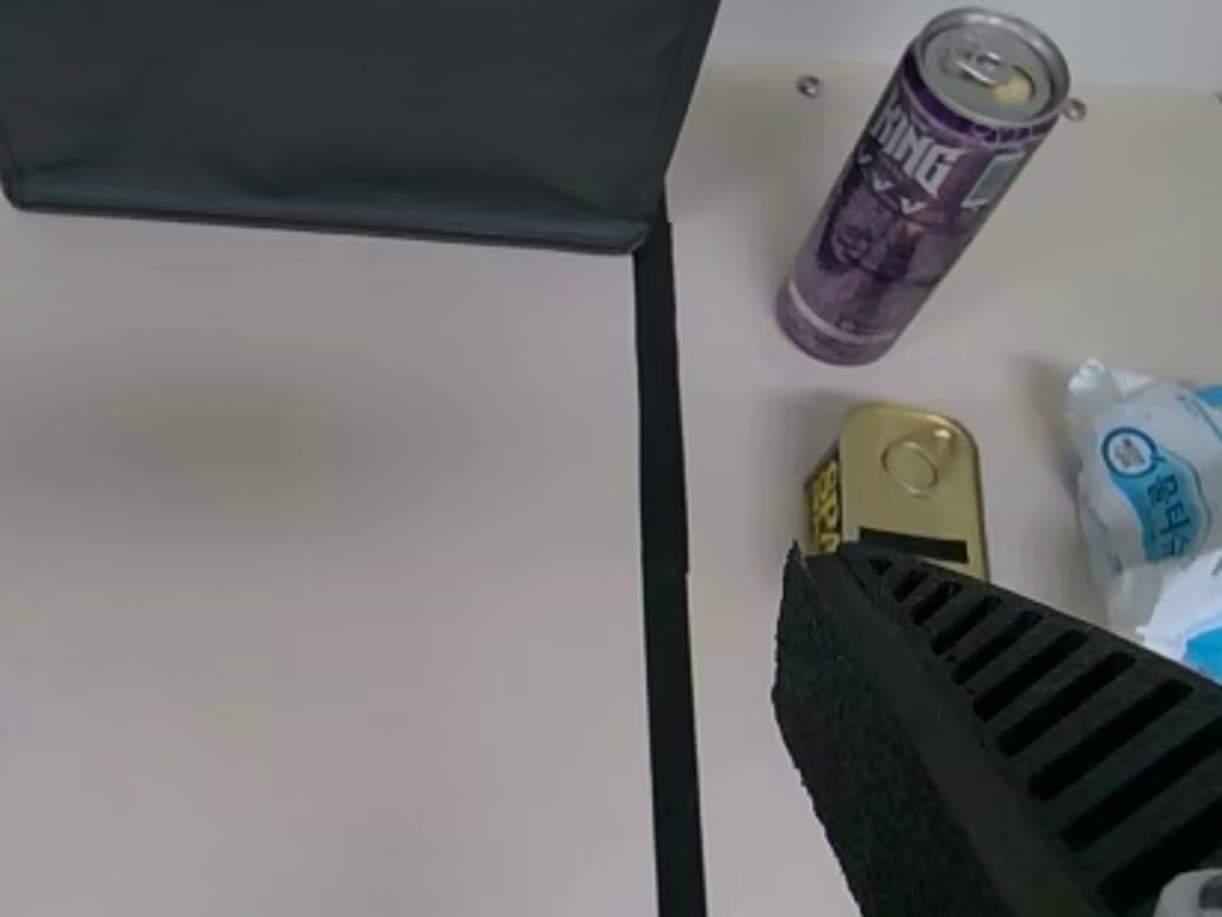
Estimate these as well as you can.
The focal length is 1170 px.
- Longest visible extent of the purple can?
a) 9.3 in b) 6.1 in
- b)
